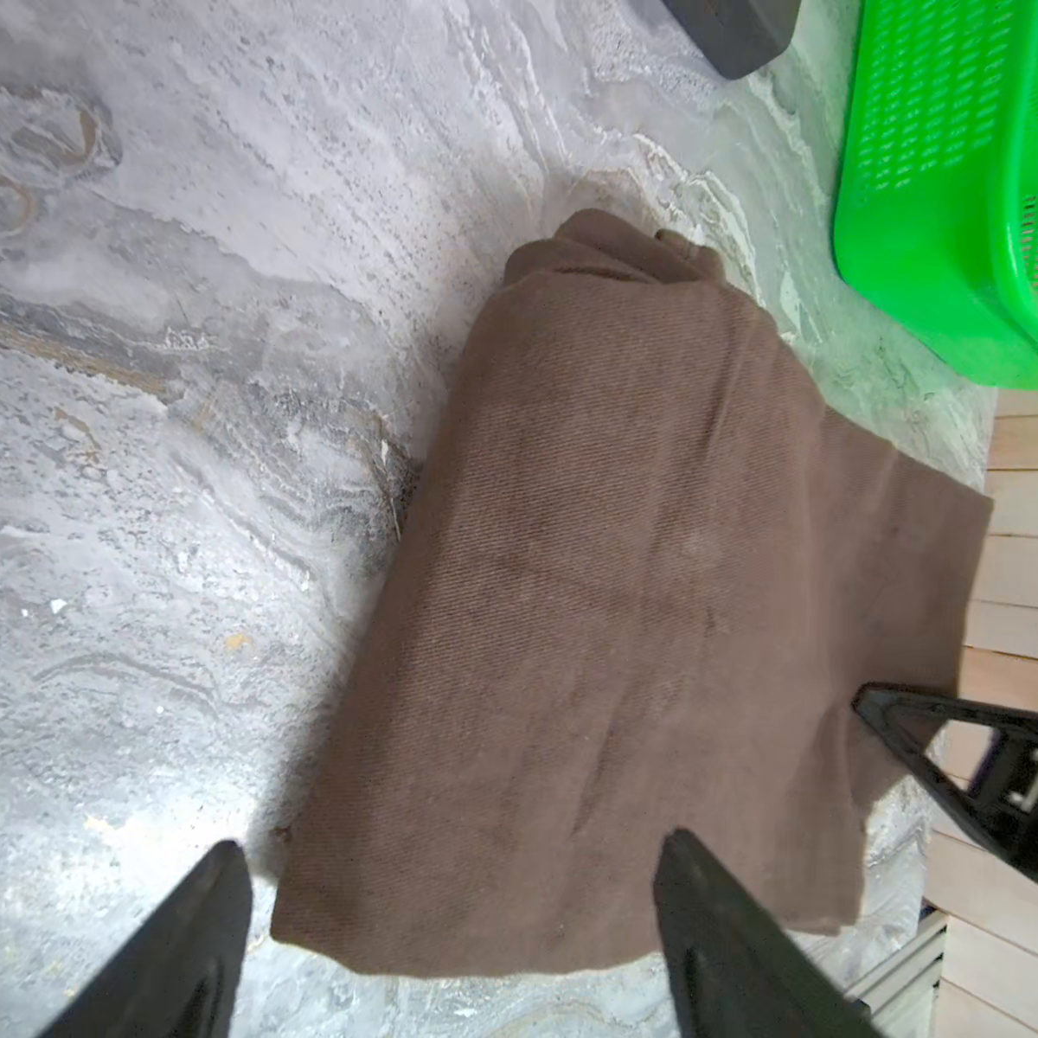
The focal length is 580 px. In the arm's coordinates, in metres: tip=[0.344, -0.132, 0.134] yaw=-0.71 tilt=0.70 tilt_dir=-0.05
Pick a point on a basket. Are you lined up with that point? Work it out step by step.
Basket: pixel (1008, 153)
Going straight down, the gripper lands at: (245, 679)
Error right in the picture ≈ 0.333 m
Error up in the picture ≈ 0.209 m
Picture right, in the arm's axes = (cos(yaw), sin(yaw)) = (cos(-0.71), sin(-0.71)) = (0.758, -0.652)
Picture up, in the arm's axes = (-sin(yaw), cos(yaw)) = (0.652, 0.758)
Move = error right × picture right + error up × picture up = 0.333 × (0.758, -0.652) + 0.209 × (0.652, 0.758) = (0.389, -0.059) m
New position = tip + move = (0.344, -0.132) + (0.389, -0.059) = (0.733, -0.191) m
Length of the move = √(0.389² + (-0.059)²) = 0.393 m
Lined up (within 0.02 m)? 0.393 ≥ 0.02, so no
